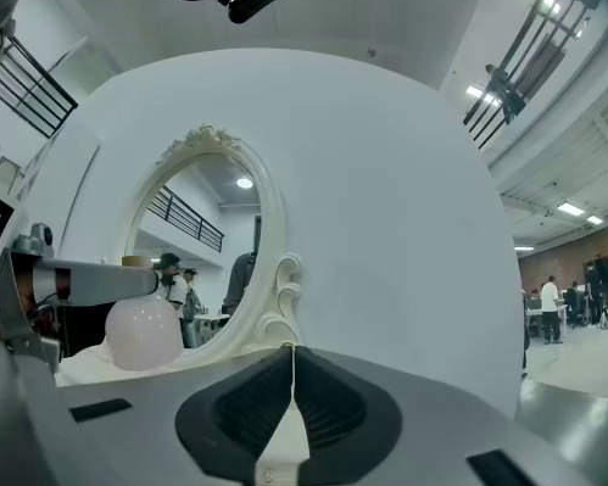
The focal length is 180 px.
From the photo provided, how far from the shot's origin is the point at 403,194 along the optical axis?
469 mm

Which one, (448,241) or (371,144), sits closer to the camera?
(448,241)

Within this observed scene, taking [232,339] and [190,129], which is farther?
[190,129]

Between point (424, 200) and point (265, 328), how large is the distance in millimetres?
523

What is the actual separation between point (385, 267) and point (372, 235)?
81 mm

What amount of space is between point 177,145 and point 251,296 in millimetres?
542

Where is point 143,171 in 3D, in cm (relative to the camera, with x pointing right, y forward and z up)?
(-54.9, 48.7, 25.9)

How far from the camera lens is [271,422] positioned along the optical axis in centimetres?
7.3

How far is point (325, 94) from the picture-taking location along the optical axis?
1.982 feet

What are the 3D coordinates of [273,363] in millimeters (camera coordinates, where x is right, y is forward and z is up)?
(-15, 83, -62)

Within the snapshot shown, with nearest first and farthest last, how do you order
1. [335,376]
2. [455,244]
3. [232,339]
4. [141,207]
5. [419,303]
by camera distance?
[335,376] → [232,339] → [419,303] → [455,244] → [141,207]

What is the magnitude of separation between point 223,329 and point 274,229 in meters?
0.242

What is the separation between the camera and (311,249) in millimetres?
416

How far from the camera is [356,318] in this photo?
1.213ft

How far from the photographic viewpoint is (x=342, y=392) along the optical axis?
0.062 meters

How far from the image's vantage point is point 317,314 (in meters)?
0.373

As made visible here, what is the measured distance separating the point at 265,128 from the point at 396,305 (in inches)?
24.33

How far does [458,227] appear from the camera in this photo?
0.444 meters

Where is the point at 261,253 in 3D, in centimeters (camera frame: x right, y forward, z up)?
(-9.1, 38.6, -2.3)

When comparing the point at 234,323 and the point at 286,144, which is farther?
the point at 286,144

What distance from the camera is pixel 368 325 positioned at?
364 mm

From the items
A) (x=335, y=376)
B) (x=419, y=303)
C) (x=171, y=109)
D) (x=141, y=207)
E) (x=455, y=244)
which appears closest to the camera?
(x=335, y=376)

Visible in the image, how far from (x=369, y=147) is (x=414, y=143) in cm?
18.5
